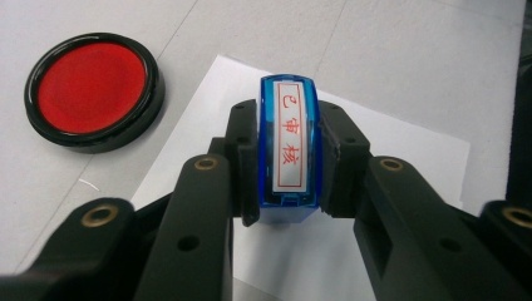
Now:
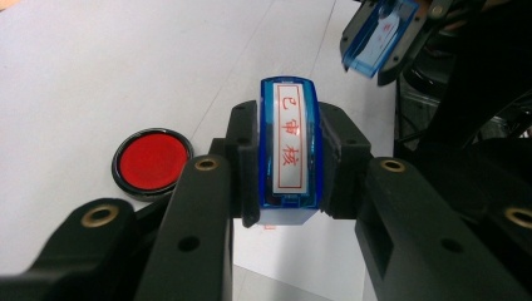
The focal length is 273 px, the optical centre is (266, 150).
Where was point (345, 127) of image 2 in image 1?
on the gripper
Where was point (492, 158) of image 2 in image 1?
out of view
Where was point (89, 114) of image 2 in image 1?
[13, 16]
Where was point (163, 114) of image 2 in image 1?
[125, 15]
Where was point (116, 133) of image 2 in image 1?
[51, 45]
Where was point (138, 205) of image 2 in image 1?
[72, 159]
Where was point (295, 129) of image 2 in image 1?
moved
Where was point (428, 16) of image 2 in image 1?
out of view
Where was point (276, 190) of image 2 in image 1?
moved
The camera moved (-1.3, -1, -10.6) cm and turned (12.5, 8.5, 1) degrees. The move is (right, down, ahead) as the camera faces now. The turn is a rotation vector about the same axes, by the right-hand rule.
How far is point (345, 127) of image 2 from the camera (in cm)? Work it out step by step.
In image 1: it moves with the camera, so can't triangulate
Depth ≈ 9.5 cm
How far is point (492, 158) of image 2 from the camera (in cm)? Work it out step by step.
In image 1: out of view, so can't triangulate
Depth ≈ 29.9 cm
